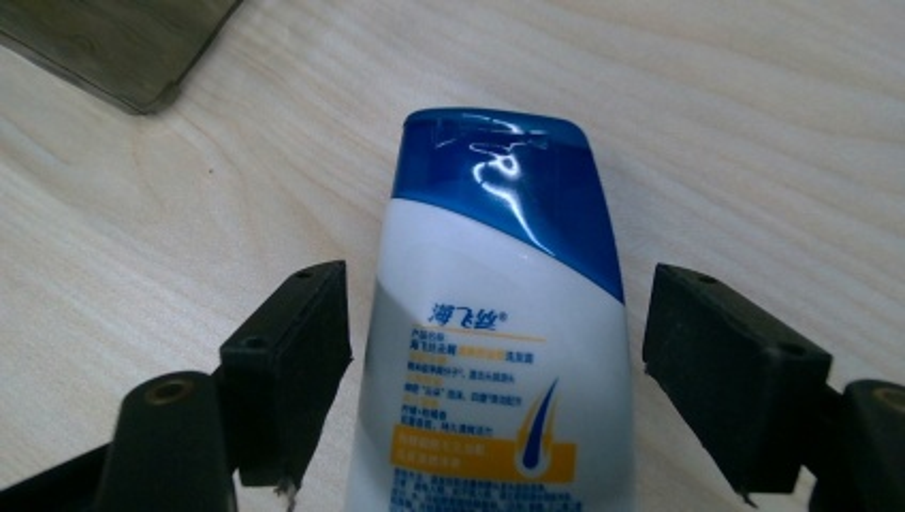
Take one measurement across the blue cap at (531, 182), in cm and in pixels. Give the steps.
True size: about 4.6 cm
Endpoints: (406, 125), (610, 218)
Size in pixels = sqrt((610 - 406)^2 + (218 - 125)^2) = 224 px
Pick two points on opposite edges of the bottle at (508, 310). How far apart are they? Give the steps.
True size: about 4.8 cm
Endpoints: (374, 310), (622, 310)
Size in pixels = 622 - 374 = 248 px
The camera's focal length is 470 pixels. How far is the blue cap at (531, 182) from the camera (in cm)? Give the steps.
Distance from the camera = focal length * true size / size in pixels = 470 * 4.6 / 224 = 9.7 cm
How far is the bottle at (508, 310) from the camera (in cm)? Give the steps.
Distance from the camera = focal length * true size / size in pixels = 470 * 4.8 / 248 = 9.1 cm
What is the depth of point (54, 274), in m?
0.13
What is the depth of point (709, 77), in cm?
12.5
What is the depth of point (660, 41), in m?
0.13
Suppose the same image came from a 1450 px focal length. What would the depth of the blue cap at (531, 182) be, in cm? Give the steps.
Distance from the camera = focal length * true size / size in pixels = 1450 * 4.6 / 224 = 29.8 cm
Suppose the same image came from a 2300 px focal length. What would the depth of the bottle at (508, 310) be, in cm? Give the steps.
Distance from the camera = focal length * true size / size in pixels = 2300 * 4.8 / 248 = 44.5 cm
